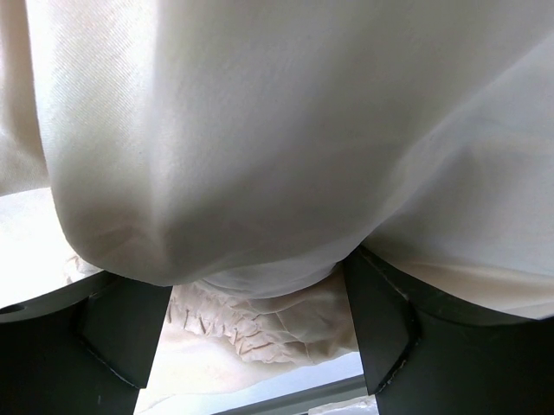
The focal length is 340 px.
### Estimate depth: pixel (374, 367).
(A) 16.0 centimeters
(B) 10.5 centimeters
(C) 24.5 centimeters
(B)

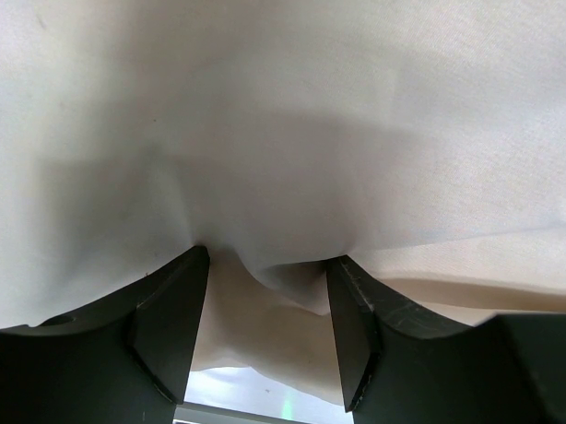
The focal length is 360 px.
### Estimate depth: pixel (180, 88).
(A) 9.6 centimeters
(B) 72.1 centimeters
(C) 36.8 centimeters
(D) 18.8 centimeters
(A)

